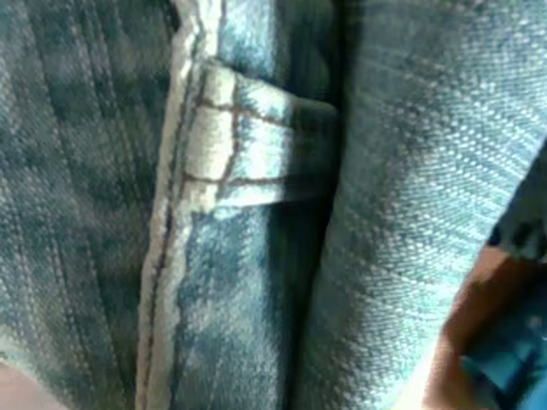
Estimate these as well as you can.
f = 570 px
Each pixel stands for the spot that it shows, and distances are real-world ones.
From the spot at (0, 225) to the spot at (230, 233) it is 3 centimeters.
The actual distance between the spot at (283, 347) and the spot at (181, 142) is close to 3 centimeters.
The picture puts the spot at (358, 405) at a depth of 7 centimeters.
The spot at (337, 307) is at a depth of 7 centimeters.
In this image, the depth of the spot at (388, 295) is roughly 7 centimeters.
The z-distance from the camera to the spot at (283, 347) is 7 centimeters.
